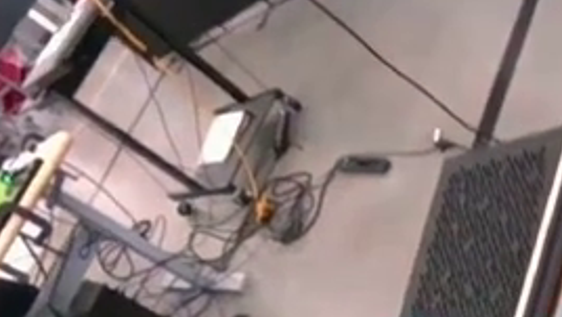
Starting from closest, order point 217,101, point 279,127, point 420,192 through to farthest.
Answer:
point 420,192 → point 279,127 → point 217,101

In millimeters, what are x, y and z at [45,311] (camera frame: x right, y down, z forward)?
(-833, 548, 2434)

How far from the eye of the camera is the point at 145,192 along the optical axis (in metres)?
3.684

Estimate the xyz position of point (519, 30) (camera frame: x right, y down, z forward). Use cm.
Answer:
(79.0, -41.9, 224.7)

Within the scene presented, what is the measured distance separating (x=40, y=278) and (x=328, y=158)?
1.200 meters

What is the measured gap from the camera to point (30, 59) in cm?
281.5

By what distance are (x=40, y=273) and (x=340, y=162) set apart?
4.017 feet

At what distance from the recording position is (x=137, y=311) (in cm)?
246.0

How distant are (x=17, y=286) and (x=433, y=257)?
1949 millimetres

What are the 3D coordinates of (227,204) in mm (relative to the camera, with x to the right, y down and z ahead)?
(-231, 213, 3061)

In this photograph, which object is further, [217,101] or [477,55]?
[217,101]

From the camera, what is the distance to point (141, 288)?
9.191 ft

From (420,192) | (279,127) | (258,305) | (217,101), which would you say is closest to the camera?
(420,192)

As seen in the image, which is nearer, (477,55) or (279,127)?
(477,55)

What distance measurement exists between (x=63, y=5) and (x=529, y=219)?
2270 mm

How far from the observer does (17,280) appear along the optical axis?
102.23 inches

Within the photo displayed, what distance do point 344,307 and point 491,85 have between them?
85.7 cm

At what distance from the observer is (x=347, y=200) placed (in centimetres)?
245.7

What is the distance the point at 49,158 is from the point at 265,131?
1.066 metres

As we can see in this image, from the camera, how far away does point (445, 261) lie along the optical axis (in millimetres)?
1027

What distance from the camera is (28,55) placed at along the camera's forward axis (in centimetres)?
280.6

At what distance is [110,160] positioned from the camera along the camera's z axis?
406.4cm

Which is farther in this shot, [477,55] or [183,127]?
[183,127]
